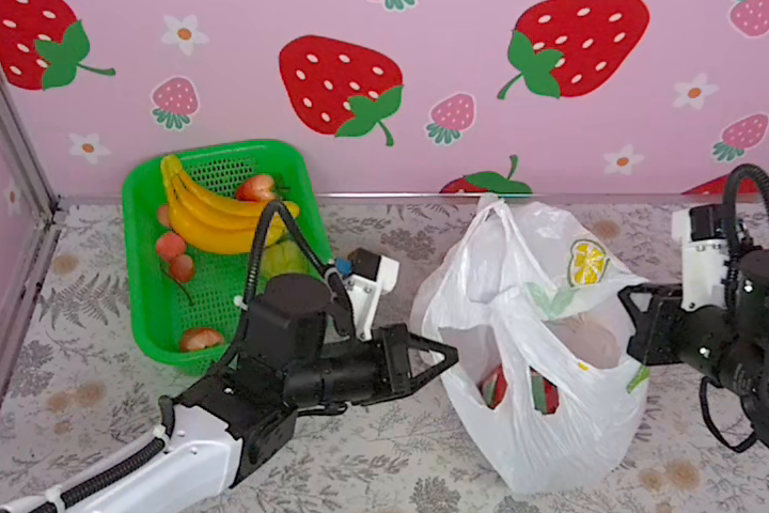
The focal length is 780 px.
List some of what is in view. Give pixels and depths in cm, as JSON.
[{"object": "red fake cherries", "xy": [171, 247], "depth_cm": 113.3}]
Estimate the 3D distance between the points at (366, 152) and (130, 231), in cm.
36.8
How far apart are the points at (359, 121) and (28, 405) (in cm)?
60.9
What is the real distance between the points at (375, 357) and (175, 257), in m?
0.51
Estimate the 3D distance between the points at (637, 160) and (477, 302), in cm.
56.2
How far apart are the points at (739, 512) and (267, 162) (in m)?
0.79
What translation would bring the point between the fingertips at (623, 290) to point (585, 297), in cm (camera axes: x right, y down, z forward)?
-3.5, 0.8, 0.9
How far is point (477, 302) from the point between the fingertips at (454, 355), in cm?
6.2
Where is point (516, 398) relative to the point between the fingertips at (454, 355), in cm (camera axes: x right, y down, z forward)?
6.8, 4.8, 3.2
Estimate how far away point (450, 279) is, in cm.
77.8
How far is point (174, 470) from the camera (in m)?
0.55
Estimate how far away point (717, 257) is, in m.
0.67
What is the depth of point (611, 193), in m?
1.28
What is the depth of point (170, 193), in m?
1.14
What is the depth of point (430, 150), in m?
1.20
